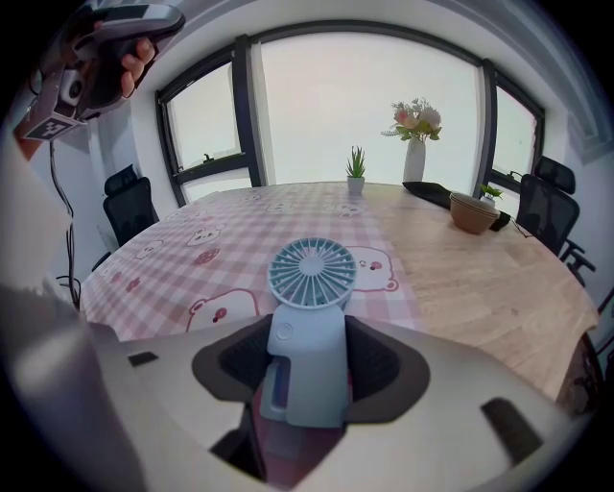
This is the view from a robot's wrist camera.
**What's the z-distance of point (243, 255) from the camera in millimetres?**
197

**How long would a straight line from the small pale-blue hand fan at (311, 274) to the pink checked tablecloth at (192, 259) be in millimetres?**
206

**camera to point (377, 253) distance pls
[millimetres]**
180

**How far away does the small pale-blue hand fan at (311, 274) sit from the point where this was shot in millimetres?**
113

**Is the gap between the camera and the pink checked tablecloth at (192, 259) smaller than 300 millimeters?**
Yes.

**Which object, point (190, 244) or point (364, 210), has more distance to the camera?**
point (364, 210)

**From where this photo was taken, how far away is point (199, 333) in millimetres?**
62

